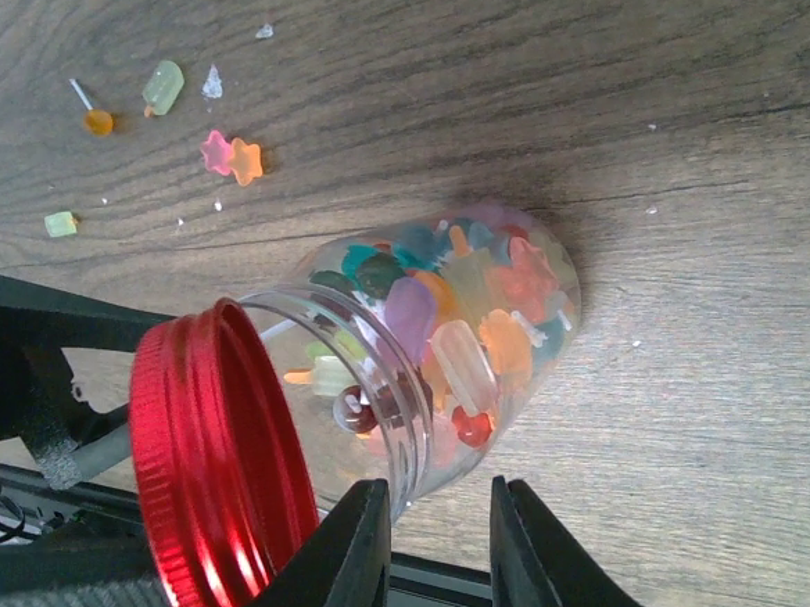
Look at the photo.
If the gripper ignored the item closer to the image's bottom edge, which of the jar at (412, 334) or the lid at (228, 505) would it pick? the jar
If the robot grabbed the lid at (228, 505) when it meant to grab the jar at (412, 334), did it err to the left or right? left
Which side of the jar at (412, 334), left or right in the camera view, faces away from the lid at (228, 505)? right
